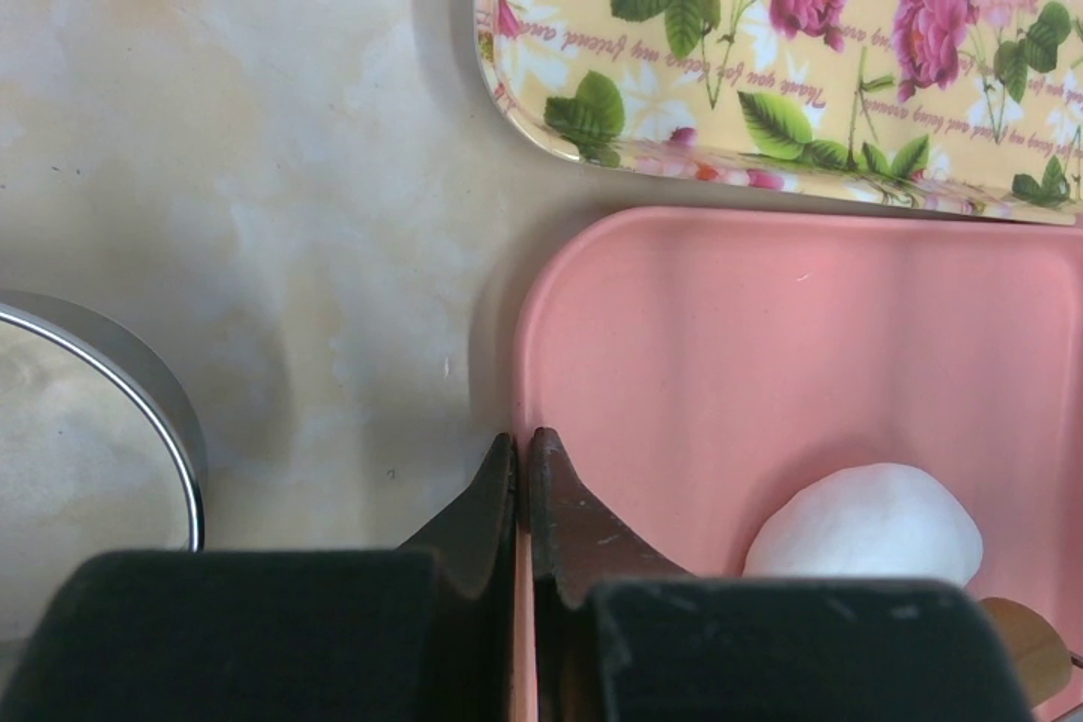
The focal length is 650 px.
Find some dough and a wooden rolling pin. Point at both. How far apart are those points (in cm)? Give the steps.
Dough: pixel (874, 522), depth ≈ 16.2 cm
Wooden rolling pin: pixel (1029, 635), depth ≈ 18.4 cm
Gap across the image ≈ 6.8 cm
Depth gap = 18.4 − 16.2 = 2.2 cm
Straight-line distance = √(gap across the image² + depth gap²) = √(6.8² + 2.2²) = 7.1 cm
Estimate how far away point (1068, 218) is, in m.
0.21
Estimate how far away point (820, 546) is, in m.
0.16
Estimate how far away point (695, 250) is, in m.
0.16
